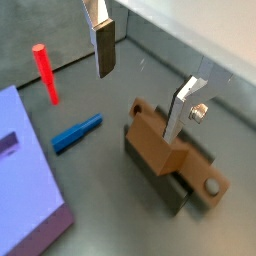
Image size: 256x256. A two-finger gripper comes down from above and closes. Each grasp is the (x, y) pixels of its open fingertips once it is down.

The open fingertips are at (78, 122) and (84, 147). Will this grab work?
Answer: Yes

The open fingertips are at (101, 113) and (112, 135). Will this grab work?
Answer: No

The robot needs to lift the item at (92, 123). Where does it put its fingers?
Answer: [[60, 130], [94, 140]]

